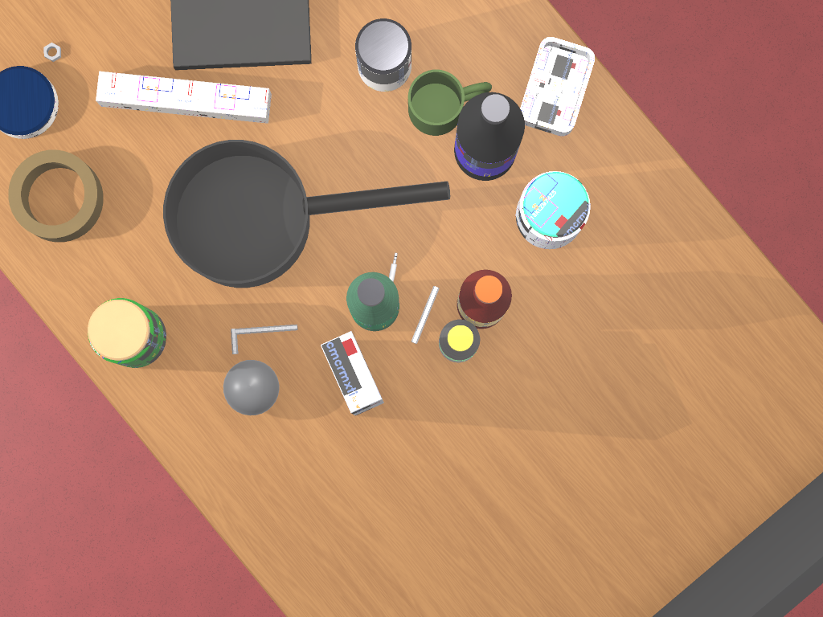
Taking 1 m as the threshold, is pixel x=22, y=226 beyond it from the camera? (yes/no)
yes

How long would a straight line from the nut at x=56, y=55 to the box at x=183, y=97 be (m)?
0.17 m

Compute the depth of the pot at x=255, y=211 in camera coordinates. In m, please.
2.43 m

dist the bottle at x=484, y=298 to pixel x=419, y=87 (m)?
0.36 m

